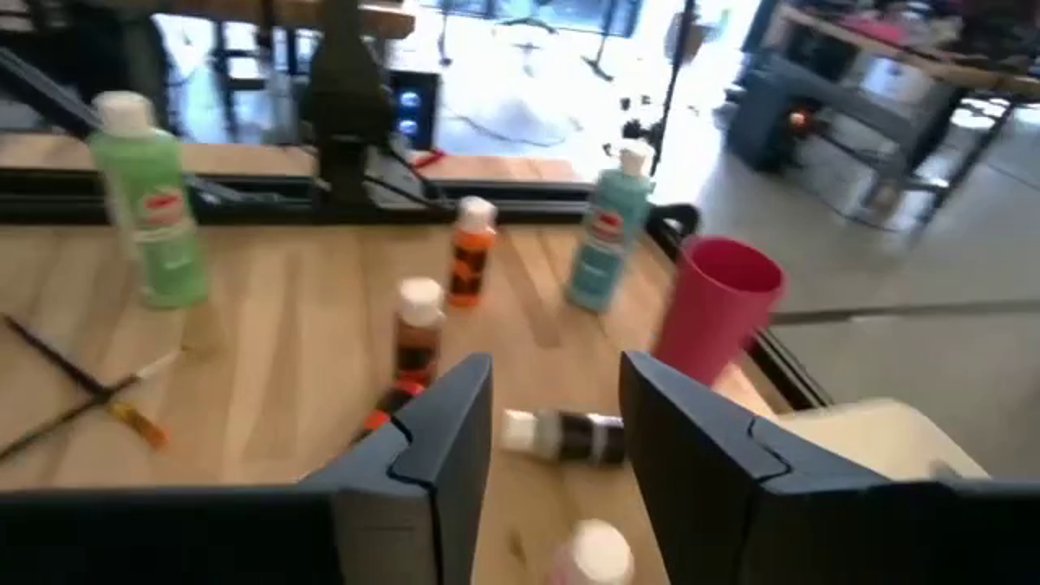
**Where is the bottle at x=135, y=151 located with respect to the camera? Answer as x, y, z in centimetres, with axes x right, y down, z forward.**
(-25.5, -9.0, 34.9)

